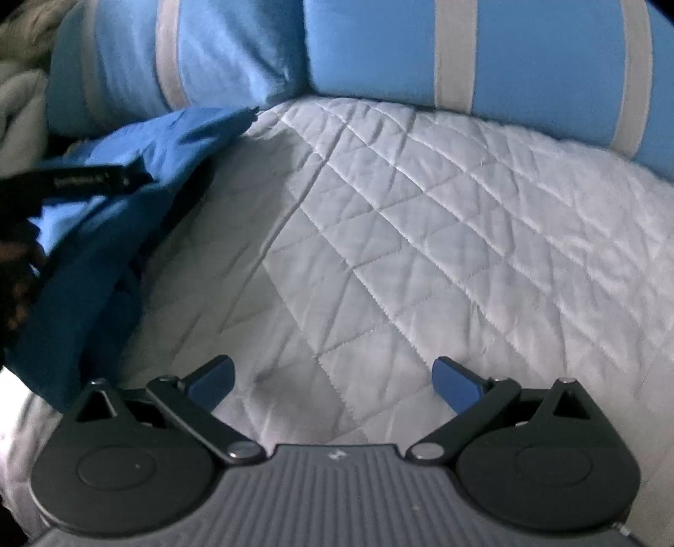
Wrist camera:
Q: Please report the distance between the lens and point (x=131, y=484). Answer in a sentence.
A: The depth at point (x=131, y=484) is 1.5in.
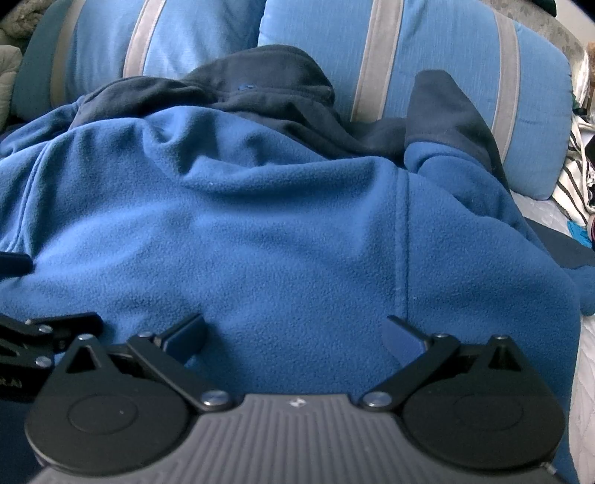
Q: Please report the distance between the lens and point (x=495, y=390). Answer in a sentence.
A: The depth at point (x=495, y=390) is 1.9in.
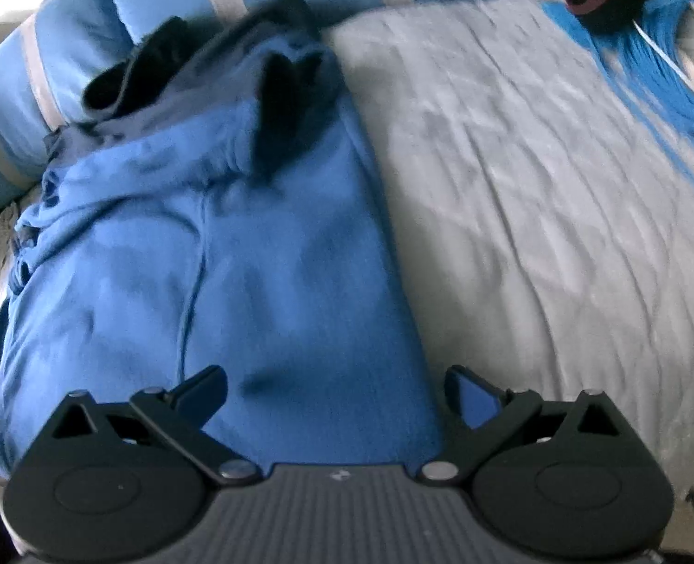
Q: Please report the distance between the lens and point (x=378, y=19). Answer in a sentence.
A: The depth at point (x=378, y=19) is 12.7in.
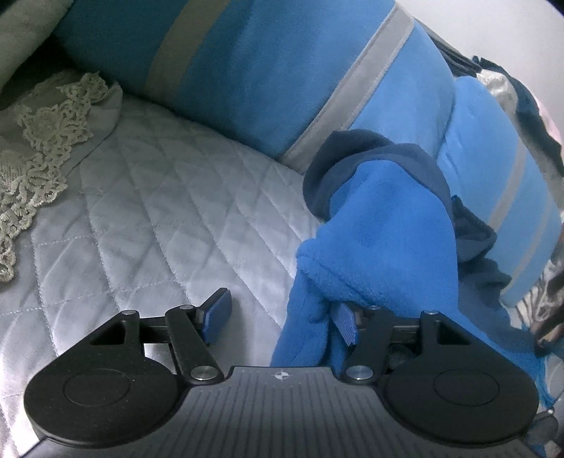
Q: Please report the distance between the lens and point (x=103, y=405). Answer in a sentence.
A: The depth at point (x=103, y=405) is 1.7in.
